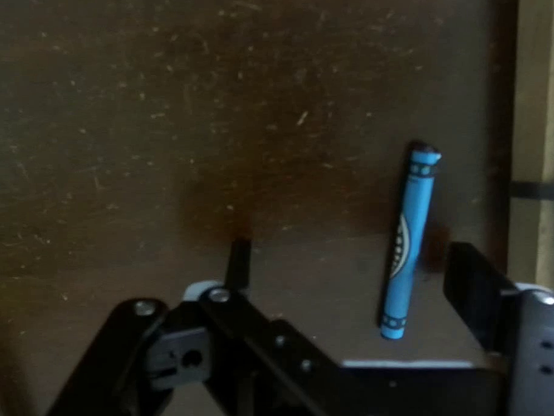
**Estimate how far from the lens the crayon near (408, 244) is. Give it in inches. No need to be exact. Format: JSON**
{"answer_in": 6}

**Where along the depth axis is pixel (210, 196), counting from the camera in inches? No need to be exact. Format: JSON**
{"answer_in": 6}

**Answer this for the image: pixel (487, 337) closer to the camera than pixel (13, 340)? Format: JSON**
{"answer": true}

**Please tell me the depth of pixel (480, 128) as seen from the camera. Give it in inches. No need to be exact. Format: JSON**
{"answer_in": 6}

